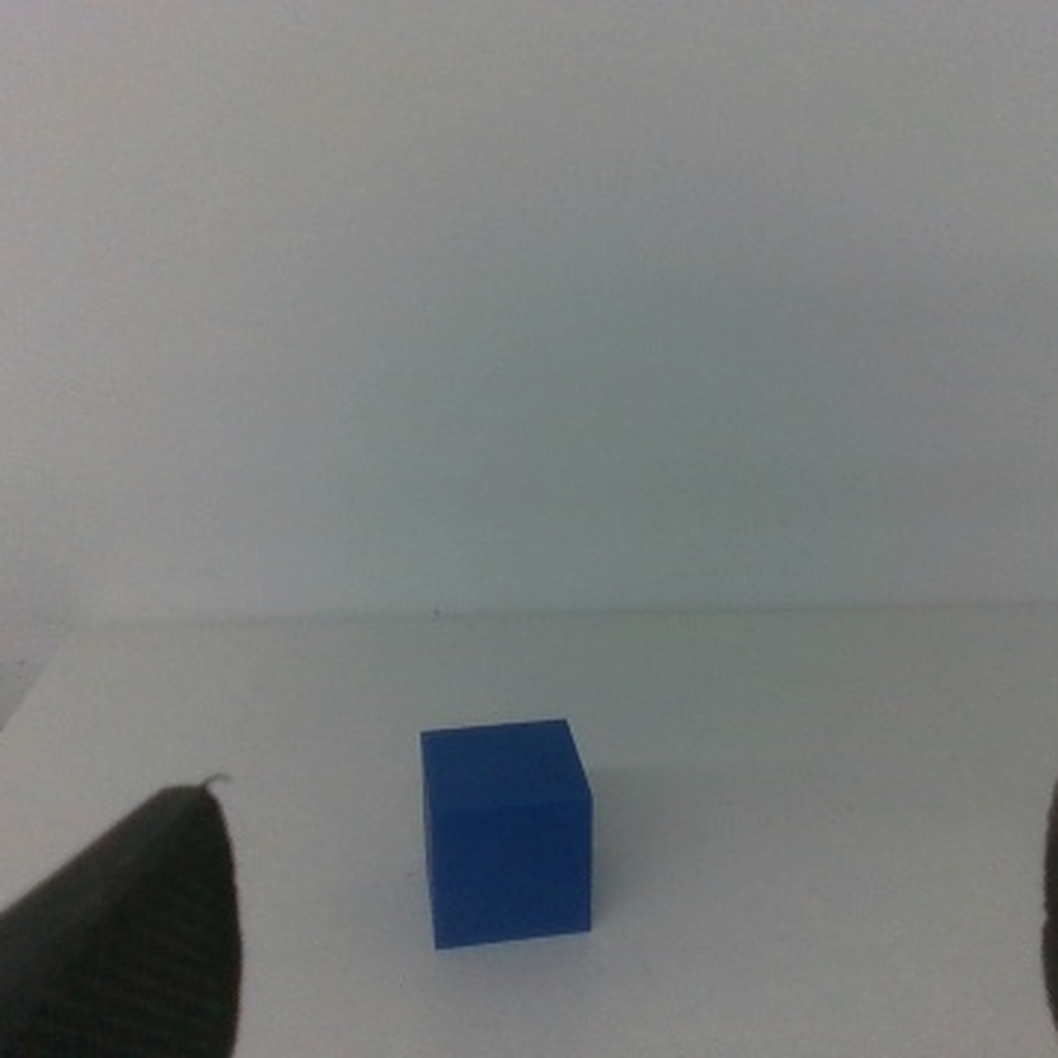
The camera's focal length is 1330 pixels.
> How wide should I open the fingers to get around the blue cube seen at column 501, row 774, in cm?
5.0 centimeters.
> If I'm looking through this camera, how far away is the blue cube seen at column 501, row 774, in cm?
42.0 centimeters.
